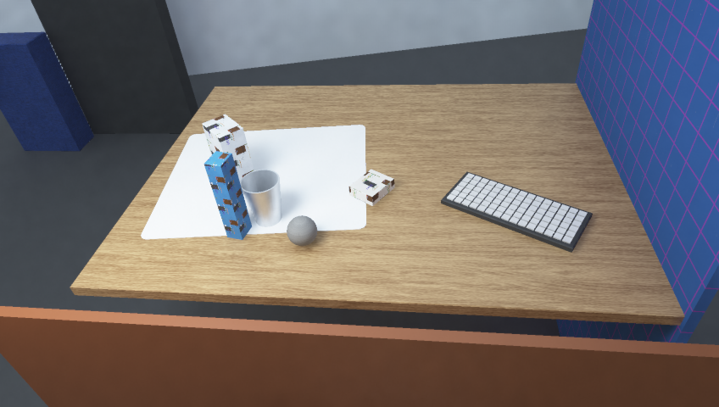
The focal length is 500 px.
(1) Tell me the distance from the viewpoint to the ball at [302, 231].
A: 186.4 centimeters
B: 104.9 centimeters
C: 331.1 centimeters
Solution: B
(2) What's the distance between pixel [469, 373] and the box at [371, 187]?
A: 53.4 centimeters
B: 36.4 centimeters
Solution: A
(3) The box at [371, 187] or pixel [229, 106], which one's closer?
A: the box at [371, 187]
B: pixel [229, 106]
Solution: A
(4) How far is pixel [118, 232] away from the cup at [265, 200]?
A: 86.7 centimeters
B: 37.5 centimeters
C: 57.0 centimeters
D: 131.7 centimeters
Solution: B
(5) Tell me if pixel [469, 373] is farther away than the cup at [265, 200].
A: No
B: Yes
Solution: A
